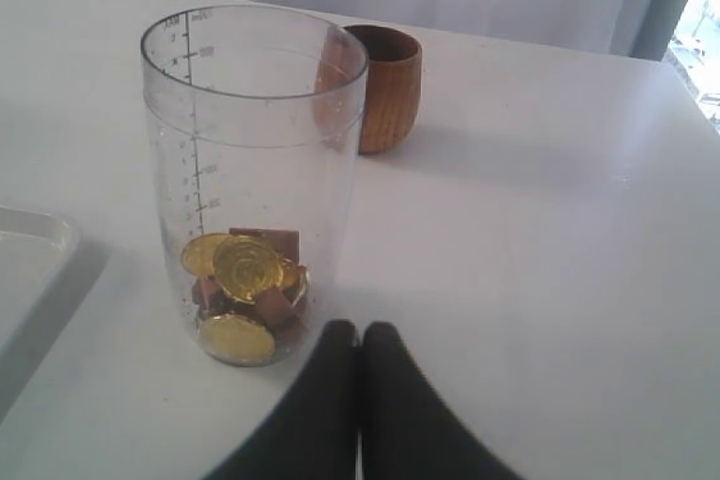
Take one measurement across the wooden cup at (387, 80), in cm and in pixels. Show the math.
True size: about 8.8 cm
Opposite edges: (382, 27), (395, 146)
Size in the image = sqrt((395 - 382)^2 + (146 - 27)^2) = 120 px
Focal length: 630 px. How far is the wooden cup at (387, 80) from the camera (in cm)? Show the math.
Distance = focal length * true size / size in the image = 630 * 8.8 / 120 = 46.2 cm
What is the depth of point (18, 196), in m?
0.40
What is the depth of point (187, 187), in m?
0.24
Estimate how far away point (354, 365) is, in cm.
9.8
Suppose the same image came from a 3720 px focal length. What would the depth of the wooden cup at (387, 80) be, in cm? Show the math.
Distance = focal length * true size / size in the image = 3720 * 8.8 / 120 = 272.8 cm
